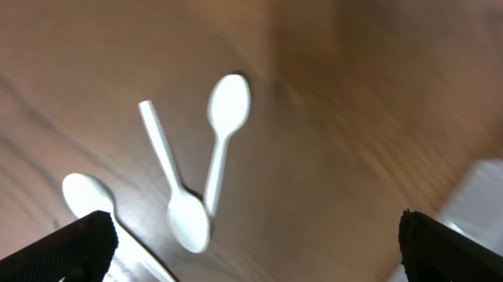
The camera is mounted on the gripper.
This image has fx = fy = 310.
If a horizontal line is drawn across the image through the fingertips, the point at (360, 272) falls below it.
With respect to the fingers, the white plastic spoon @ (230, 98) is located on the left.
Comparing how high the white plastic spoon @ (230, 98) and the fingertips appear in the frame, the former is higher.
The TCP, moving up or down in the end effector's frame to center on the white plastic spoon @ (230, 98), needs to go 2.2 inches down.
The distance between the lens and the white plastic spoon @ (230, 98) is 13.3 inches.
